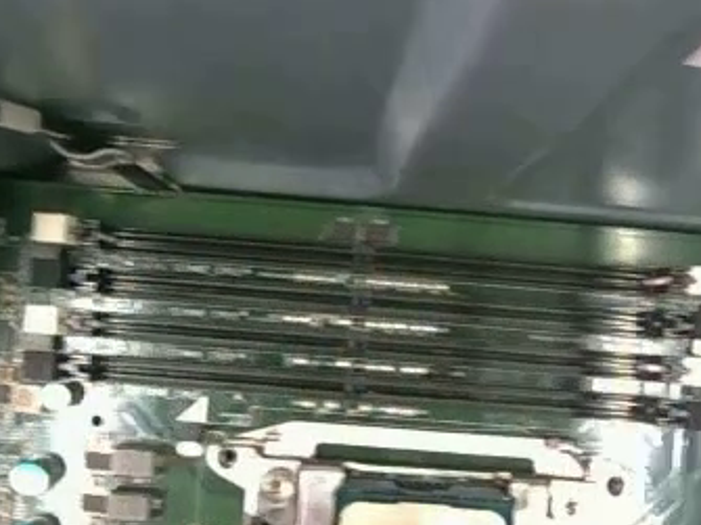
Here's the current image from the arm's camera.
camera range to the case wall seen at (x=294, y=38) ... 0.11 m
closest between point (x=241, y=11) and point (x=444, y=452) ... point (x=241, y=11)
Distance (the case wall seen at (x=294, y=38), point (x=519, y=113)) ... 0.04 m
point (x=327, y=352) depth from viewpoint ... 0.20 m
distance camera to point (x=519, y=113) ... 0.13 m
